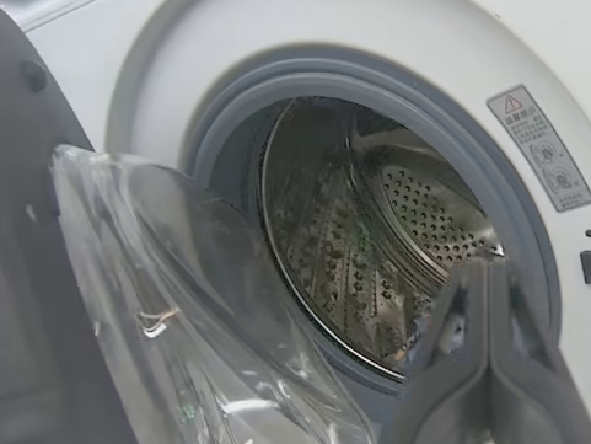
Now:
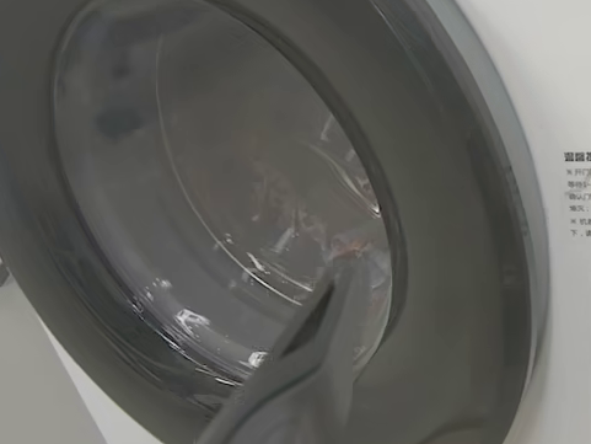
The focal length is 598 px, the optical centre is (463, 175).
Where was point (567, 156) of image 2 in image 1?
out of view
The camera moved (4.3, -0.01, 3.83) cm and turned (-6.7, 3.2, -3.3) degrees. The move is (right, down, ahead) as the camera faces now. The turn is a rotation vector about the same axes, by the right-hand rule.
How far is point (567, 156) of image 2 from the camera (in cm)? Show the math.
In image 1: out of view, so can't triangulate
Depth ≈ 28.3 cm
